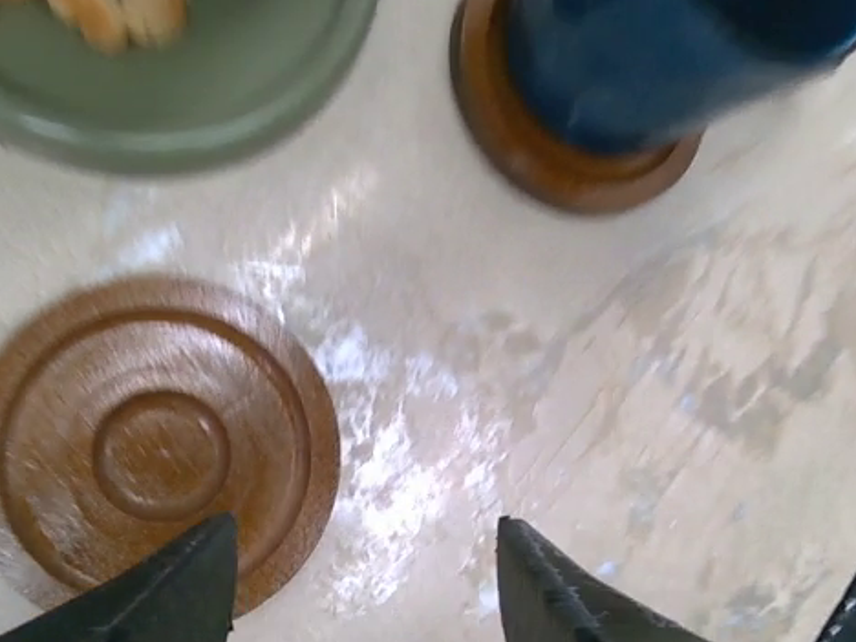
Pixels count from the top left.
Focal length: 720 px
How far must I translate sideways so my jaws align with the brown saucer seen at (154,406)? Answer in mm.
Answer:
68 millimeters left.
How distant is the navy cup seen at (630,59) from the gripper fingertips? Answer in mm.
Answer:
About 161 millimeters.
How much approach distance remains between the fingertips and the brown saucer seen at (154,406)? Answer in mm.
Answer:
About 68 millimeters.
